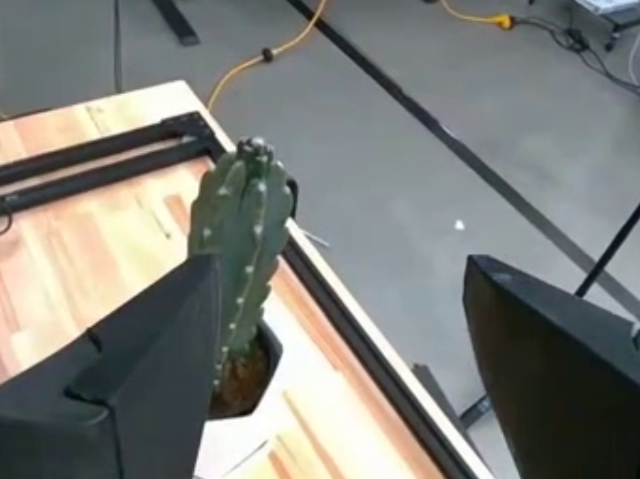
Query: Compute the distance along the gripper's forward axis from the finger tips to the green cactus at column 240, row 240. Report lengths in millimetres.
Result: 235
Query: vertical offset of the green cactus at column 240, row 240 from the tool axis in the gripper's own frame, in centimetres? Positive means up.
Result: -11.2
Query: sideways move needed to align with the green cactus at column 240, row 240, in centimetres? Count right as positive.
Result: -4.2
